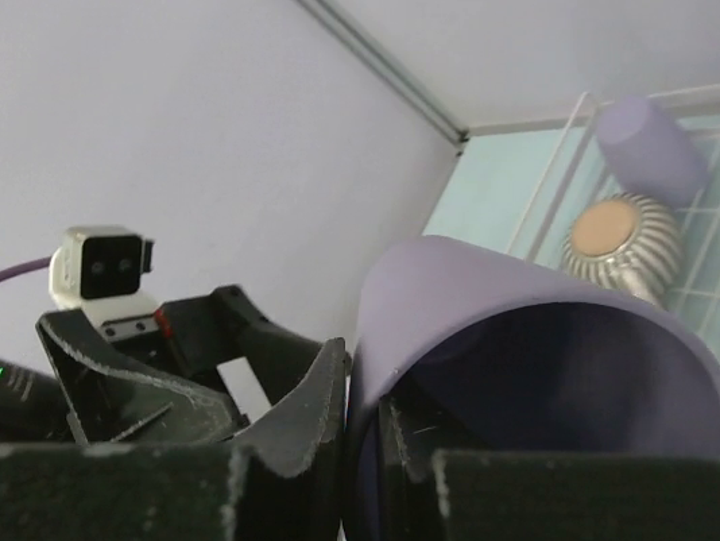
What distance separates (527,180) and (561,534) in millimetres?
776

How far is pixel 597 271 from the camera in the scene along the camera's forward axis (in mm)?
467

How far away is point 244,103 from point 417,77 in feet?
0.969

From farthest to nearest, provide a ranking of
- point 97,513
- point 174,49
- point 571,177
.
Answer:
1. point 174,49
2. point 571,177
3. point 97,513

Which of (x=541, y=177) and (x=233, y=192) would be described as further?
(x=233, y=192)

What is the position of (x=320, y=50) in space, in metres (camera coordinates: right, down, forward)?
(-0.061, -0.339, 0.826)

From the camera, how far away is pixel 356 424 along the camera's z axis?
0.101 metres

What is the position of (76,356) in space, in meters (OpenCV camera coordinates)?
(-0.140, 0.043, 0.258)

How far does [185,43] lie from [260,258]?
0.315 meters

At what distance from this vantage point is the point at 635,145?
470 mm

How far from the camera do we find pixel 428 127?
95.5cm

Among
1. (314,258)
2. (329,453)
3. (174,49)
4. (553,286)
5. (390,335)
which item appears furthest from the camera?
(314,258)

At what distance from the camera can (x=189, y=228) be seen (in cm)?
76.0

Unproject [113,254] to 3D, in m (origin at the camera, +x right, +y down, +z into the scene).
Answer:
(-0.153, -0.010, 0.330)

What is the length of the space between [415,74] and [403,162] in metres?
0.146

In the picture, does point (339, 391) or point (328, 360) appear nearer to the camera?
point (339, 391)

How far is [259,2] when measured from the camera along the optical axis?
767 millimetres

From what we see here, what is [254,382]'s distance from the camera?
84.3 cm

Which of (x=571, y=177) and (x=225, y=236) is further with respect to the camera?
(x=225, y=236)

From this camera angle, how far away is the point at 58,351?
26.7 centimetres

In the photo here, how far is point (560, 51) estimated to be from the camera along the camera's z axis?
0.659 metres

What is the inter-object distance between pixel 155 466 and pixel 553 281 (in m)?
0.086

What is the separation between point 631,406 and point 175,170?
0.708 metres
